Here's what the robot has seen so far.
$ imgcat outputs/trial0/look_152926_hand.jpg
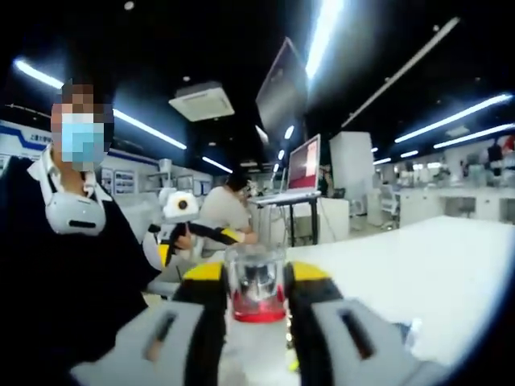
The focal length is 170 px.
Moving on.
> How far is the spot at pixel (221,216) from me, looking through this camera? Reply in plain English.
The scene depth at the spot at pixel (221,216) is 167 centimetres.
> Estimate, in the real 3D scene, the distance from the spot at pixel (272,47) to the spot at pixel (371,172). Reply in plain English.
The spot at pixel (371,172) lies at a distance from the spot at pixel (272,47) of about 397 centimetres.
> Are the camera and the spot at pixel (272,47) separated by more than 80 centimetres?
yes
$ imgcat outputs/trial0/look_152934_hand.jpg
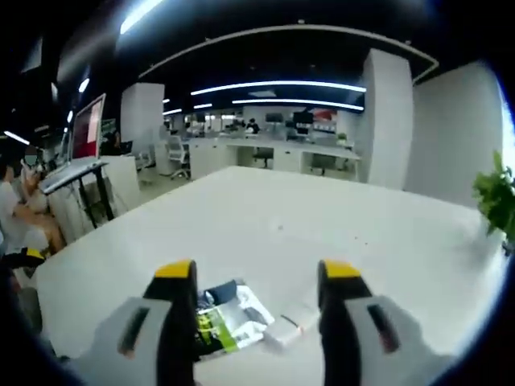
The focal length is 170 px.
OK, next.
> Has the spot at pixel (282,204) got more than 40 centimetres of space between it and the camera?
yes
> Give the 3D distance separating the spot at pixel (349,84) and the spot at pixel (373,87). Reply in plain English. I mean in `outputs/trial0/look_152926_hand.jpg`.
The 3D distance between the spot at pixel (349,84) and the spot at pixel (373,87) comes to 56 centimetres.
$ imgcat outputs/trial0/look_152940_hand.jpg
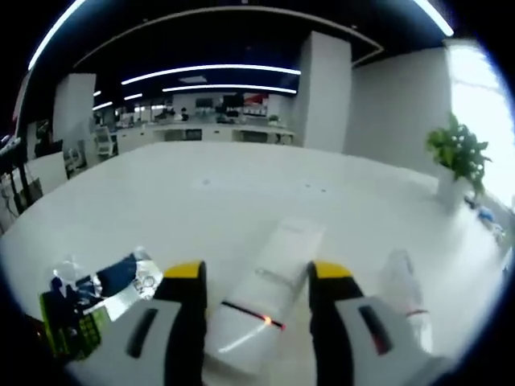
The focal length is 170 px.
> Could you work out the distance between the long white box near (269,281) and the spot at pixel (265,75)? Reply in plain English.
From the long white box near (269,281) to the spot at pixel (265,75) it is 506 centimetres.
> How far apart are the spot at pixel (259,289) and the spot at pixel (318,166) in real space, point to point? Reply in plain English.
The spot at pixel (259,289) and the spot at pixel (318,166) sit about 47 centimetres from each other.
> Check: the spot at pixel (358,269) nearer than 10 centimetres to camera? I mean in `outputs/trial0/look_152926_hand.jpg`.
no
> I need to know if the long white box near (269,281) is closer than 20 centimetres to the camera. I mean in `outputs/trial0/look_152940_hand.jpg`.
yes
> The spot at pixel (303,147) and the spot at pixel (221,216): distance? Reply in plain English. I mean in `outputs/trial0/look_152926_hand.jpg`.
As the crow flies, the spot at pixel (303,147) to the spot at pixel (221,216) is 115 centimetres.
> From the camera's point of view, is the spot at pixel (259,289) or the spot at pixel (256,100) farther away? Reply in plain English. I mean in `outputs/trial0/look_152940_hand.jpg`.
Given the spot at pixel (256,100) and the spot at pixel (259,289), the farther one from the lens is the spot at pixel (256,100).
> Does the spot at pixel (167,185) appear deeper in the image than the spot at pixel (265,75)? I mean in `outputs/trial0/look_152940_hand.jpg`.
no
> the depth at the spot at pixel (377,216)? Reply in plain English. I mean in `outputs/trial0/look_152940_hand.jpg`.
From the look of it, the spot at pixel (377,216) is 24 centimetres from the camera.
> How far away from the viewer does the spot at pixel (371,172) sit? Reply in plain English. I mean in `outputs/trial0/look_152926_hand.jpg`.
The picture puts the spot at pixel (371,172) at a depth of 386 centimetres.
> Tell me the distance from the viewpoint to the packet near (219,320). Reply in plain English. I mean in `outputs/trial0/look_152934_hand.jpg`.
Along the camera's viewing axis, the packet near (219,320) is 18 centimetres out.
